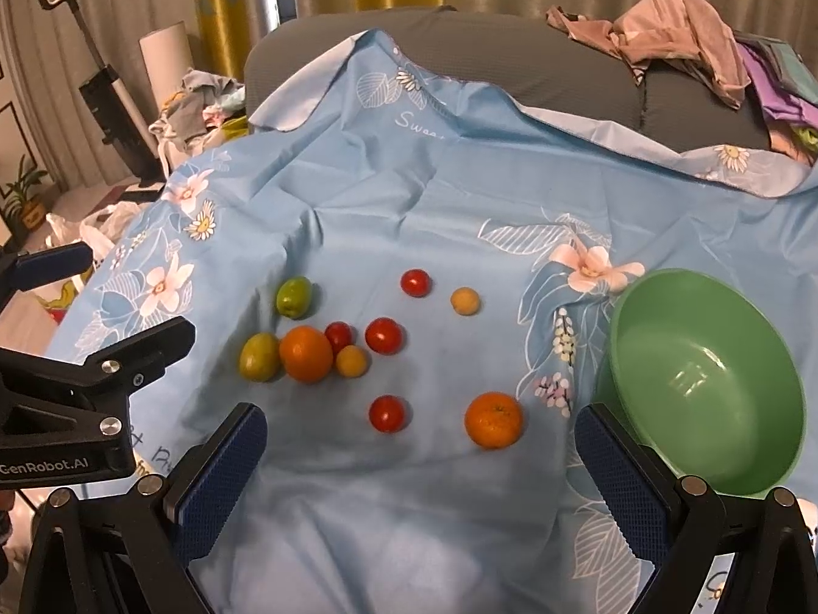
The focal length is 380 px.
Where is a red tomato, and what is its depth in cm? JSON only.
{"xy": [384, 337], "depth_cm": 30.9}
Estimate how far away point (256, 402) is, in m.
0.288
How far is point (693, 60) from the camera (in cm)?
41.7
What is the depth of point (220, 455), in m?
0.076
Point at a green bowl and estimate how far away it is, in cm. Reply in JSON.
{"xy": [698, 375], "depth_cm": 28.2}
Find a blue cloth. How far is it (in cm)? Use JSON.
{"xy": [414, 549], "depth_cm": 21.0}
